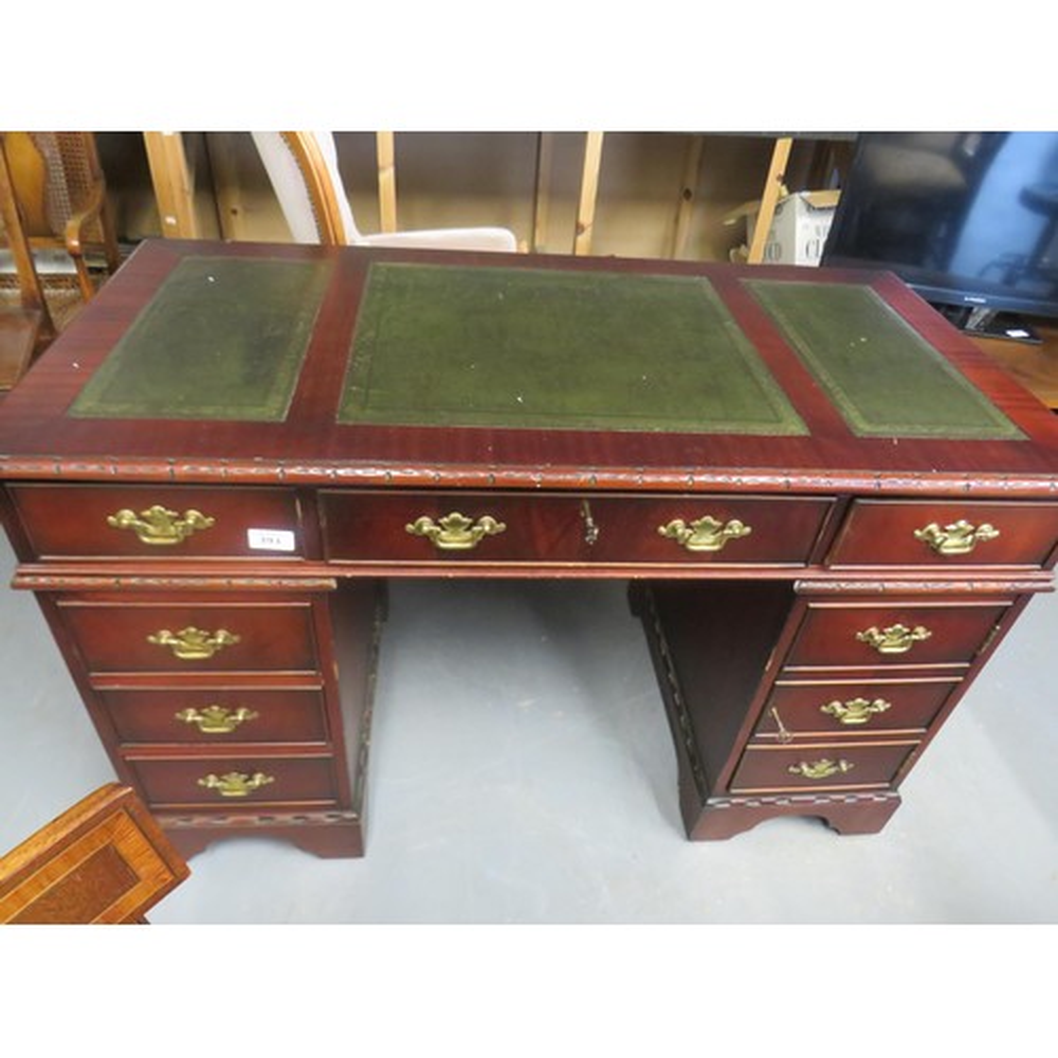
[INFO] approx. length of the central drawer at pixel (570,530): 0.5 m
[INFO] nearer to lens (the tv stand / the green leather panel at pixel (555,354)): the green leather panel
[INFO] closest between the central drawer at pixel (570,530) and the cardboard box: the central drawer
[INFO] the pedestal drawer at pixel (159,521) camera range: 1.1 m
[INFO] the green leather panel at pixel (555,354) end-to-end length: 0.5 m
